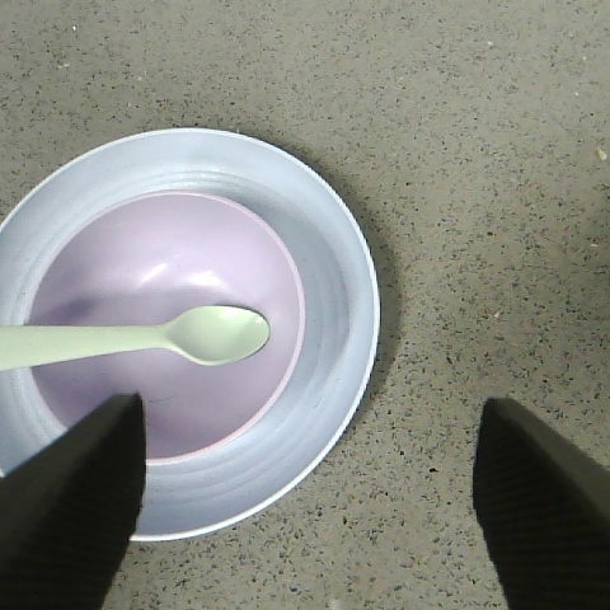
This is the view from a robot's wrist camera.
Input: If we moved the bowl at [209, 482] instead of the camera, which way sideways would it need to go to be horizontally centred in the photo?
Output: Right
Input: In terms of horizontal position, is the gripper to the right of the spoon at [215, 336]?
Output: Yes
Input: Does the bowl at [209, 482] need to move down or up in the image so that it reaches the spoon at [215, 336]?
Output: Up
